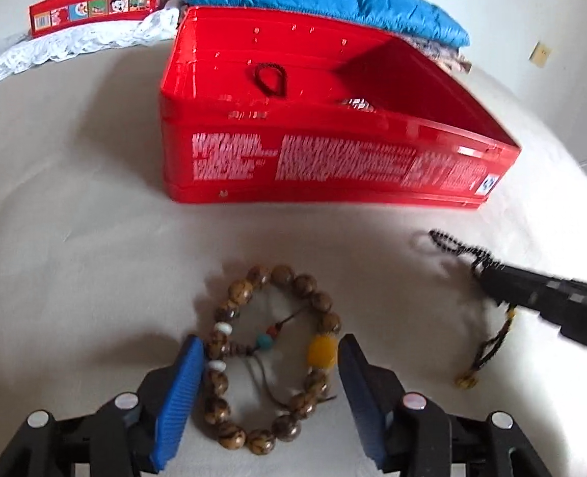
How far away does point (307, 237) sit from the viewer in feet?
0.572

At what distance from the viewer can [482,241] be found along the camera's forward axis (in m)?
0.211

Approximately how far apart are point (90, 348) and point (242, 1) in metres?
0.451

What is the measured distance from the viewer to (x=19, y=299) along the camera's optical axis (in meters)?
0.113

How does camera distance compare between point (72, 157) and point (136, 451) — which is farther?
point (72, 157)

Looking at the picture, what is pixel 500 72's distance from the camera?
76.4 cm

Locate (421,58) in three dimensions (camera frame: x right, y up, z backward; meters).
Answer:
(0.145, 0.204, -0.290)

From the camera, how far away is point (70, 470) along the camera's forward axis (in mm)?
49

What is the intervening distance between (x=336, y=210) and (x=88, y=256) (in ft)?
0.477

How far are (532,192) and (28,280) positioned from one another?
47.2 cm

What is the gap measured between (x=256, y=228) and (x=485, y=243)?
0.572 feet

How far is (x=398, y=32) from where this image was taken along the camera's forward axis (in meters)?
0.414

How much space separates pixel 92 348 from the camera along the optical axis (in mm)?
111

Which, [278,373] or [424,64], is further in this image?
[424,64]

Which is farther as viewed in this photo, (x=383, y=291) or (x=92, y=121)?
(x=92, y=121)

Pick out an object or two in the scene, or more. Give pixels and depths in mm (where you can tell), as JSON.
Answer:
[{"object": "red tin box", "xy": [320, 171], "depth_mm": 173}, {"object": "brown wooden bead bracelet", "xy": [269, 365]}, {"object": "red box lid", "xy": [101, 6]}]

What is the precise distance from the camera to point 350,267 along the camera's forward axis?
0.552ft

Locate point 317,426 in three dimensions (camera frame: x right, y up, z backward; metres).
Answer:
(0.011, -0.079, -0.115)
